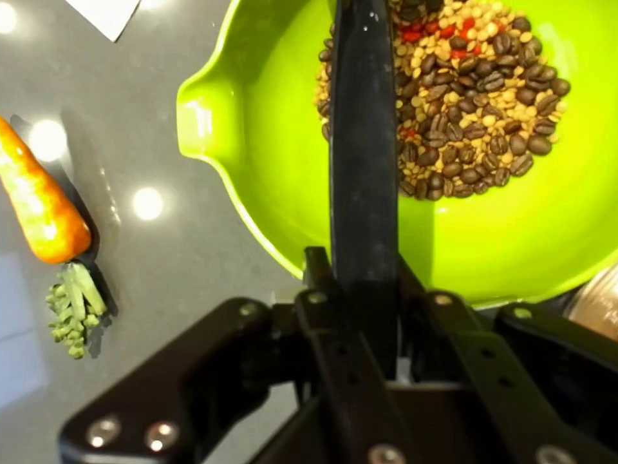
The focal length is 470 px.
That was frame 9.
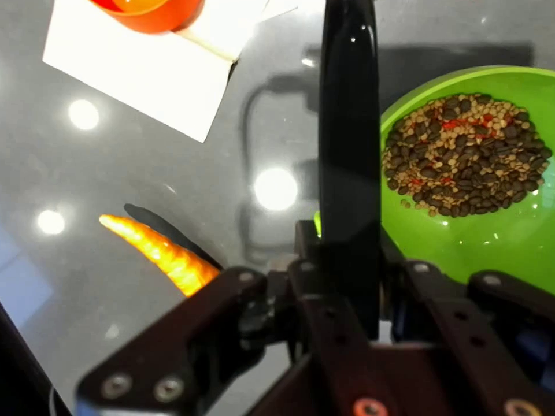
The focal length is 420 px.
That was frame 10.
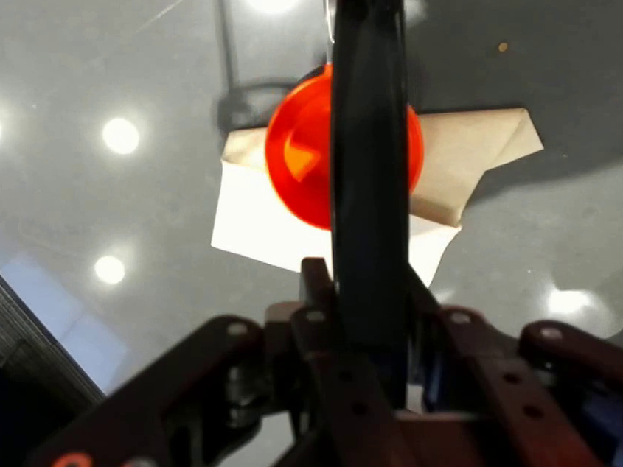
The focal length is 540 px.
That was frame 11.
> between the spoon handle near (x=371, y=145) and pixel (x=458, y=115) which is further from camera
pixel (x=458, y=115)
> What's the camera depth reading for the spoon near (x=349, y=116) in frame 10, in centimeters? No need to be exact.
14
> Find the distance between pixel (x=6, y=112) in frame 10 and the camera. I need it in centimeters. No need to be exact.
41
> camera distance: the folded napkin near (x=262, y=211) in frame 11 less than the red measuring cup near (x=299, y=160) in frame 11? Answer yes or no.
no
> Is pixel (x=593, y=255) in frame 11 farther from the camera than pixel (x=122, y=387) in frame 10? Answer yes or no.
yes
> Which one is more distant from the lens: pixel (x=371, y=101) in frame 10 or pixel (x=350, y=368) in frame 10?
pixel (x=371, y=101) in frame 10
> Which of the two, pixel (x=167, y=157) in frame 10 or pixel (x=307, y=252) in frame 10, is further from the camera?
pixel (x=167, y=157) in frame 10
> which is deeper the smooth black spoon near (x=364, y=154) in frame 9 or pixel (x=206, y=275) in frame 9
pixel (x=206, y=275) in frame 9
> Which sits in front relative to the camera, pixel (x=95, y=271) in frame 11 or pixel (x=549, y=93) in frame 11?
pixel (x=549, y=93) in frame 11
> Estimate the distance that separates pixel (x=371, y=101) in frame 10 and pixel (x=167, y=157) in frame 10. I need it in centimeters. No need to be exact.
31
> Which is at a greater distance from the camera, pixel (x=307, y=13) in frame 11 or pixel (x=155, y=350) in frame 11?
pixel (x=155, y=350) in frame 11
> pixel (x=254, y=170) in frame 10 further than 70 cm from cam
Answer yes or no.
no
